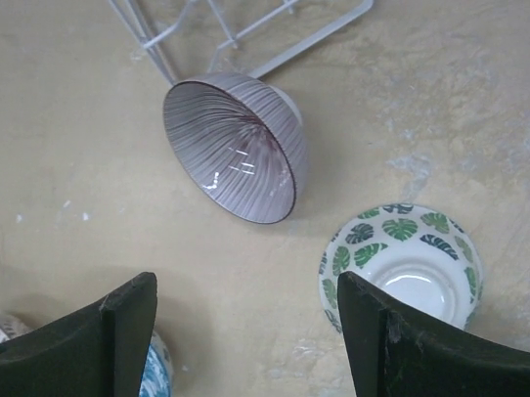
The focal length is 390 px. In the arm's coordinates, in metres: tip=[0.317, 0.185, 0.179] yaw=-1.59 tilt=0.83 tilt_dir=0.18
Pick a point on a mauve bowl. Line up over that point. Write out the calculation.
Mauve bowl: at (238, 147)
Spot straight below the gripper: (293, 241)
Gap right in the picture ≈ -0.043 m
Gap up in the picture ≈ 0.075 m
Picture right, in the arm's axes = (cos(yaw), sin(yaw)) = (cos(-1.59), sin(-1.59)) = (-0.019, -1.000)
Picture up, in the arm's axes = (-sin(yaw), cos(yaw)) = (1.000, -0.019)
Move = gap right · picture right + gap up · picture up = -0.043 · (-0.019, -1.000) + 0.075 · (1.000, -0.019) = (0.076, 0.042) m
Target = tip + move = (0.317, 0.185) + (0.076, 0.042) = (0.393, 0.227) m
Distance to move = √(0.076² + 0.042²) = 0.087 m
Lined up to begin with (within 0.02 m)? 0.087 ≥ 0.02, so no
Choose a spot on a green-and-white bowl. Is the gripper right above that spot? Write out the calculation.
Green-and-white bowl: at (409, 258)
Spot straight below the gripper: (293, 241)
Gap right in the picture ≈ 0.081 m
Gap up in the picture ≈ -0.006 m
Picture right, in the arm's axes = (cos(yaw), sin(yaw)) = (cos(-1.59), sin(-1.59)) = (-0.019, -1.000)
Picture up, in the arm's axes = (-sin(yaw), cos(yaw)) = (1.000, -0.019)
Move = gap right · picture right + gap up · picture up = 0.081 · (-0.019, -1.000) + (-0.006) · (1.000, -0.019) = (-0.008, -0.081) m
Target = tip + move = (0.317, 0.185) + (-0.008, -0.081) = (0.309, 0.104) m
Distance to move = √((-0.008)² + (-0.081)²) = 0.081 m
Lined up (within 0.02 m)? 0.081 ≥ 0.02, so no
